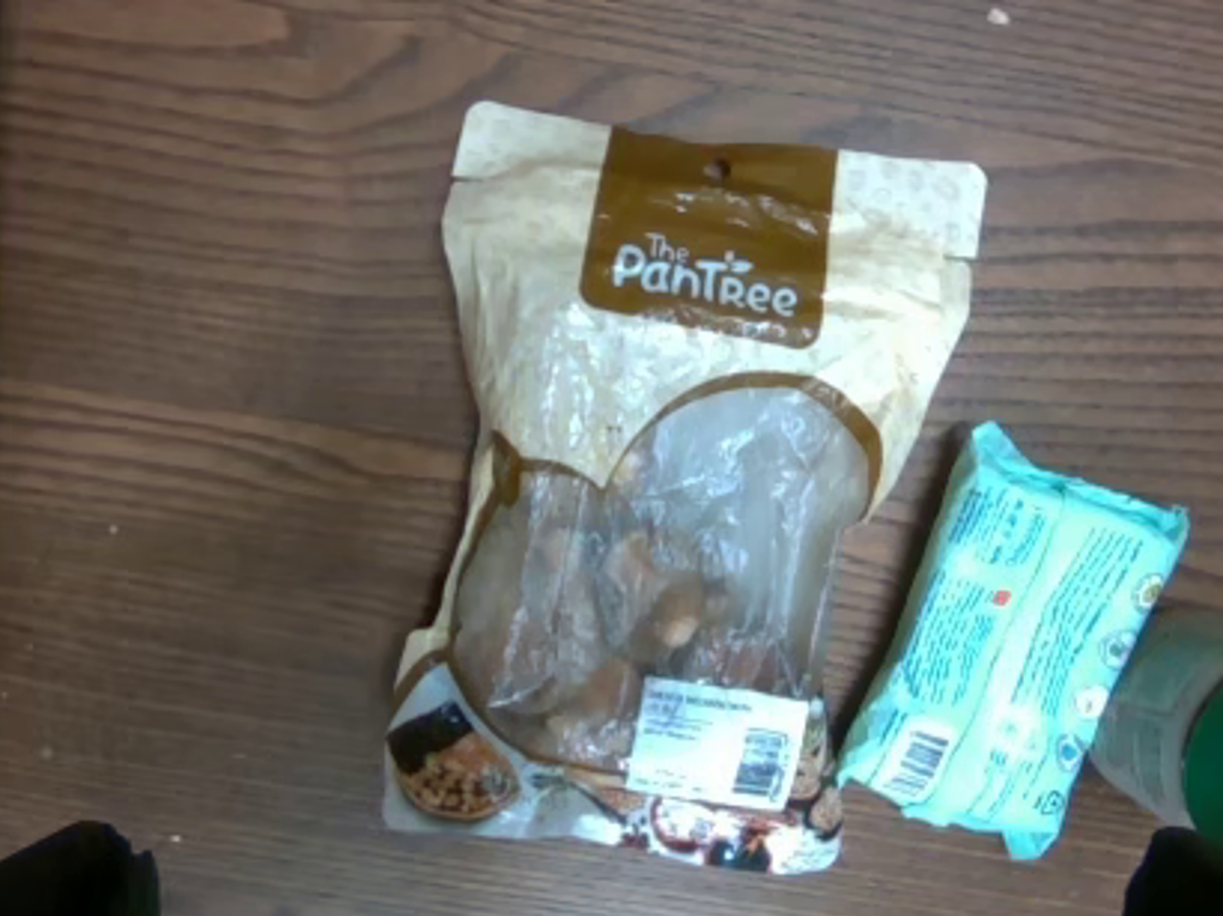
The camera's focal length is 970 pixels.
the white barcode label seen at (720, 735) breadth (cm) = 4.9
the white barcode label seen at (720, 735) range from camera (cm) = 28.5
